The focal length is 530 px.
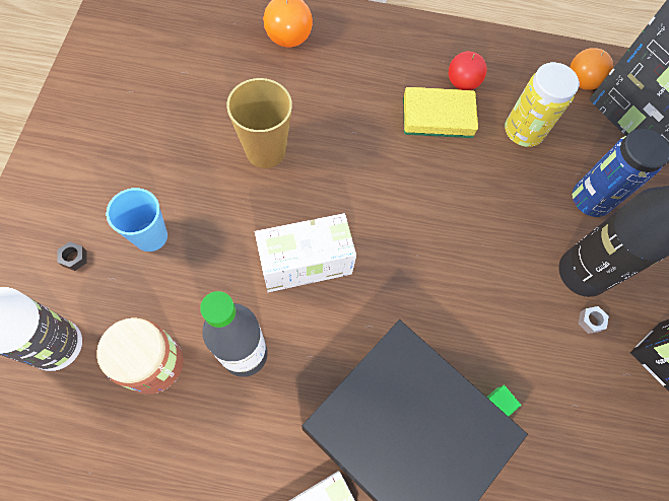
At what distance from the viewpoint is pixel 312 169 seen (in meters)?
0.808

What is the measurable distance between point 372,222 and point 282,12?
35.6 cm

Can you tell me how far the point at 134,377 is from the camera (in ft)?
1.932

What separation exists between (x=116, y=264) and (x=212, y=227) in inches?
5.48

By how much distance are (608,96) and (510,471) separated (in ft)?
1.945

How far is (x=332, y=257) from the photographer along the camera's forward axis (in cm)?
67.7

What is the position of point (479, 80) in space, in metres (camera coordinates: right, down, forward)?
(0.229, -0.268, 0.841)

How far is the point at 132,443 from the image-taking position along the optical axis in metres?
0.656

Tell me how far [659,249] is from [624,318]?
0.190 metres

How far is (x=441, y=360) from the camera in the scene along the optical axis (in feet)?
2.026

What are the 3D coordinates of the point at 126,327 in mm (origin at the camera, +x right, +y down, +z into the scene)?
(-237, 87, 609)

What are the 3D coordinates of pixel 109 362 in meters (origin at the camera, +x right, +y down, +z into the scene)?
(-0.250, 0.124, 0.594)

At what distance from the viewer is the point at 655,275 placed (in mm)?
772

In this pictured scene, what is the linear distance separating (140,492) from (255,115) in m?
0.520

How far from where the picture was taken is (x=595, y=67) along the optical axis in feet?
2.748

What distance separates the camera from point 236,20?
35.66 inches

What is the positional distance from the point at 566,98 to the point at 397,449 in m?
0.518

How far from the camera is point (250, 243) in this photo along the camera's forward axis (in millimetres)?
759
